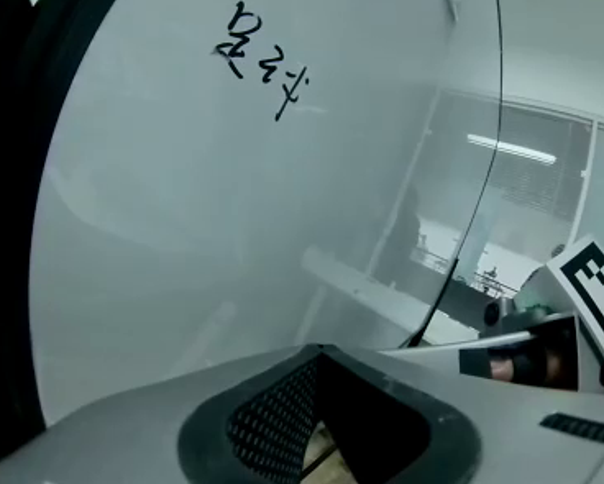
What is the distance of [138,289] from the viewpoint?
90mm

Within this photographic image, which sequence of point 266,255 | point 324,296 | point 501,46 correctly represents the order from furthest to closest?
point 501,46 > point 324,296 > point 266,255

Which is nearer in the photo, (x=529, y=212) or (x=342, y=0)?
(x=342, y=0)

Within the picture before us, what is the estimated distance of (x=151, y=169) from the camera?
77mm

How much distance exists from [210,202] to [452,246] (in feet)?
2.667

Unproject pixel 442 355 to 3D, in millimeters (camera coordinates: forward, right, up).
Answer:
(113, 72, -60)

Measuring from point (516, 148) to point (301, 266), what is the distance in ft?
6.296

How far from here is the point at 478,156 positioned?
56.3 centimetres

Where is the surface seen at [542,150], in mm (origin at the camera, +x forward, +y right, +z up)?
(1149, 1569, 581)

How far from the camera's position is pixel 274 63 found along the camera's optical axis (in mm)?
90

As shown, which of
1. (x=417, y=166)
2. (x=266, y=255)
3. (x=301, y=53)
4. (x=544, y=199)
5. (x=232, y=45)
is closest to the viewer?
(x=232, y=45)

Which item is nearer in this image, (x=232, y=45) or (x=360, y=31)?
(x=232, y=45)

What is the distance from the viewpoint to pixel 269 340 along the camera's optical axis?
173mm

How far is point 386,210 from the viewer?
0.752 feet

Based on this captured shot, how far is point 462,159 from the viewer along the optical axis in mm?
414

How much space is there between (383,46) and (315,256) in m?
0.151

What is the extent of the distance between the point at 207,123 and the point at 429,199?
1.064ft

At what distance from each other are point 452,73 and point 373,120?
0.189 m

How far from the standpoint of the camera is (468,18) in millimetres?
215

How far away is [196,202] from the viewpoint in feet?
0.310

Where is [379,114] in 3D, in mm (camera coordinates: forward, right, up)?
(158, 55, 91)

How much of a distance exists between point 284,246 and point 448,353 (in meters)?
0.107

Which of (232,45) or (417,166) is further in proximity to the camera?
(417,166)
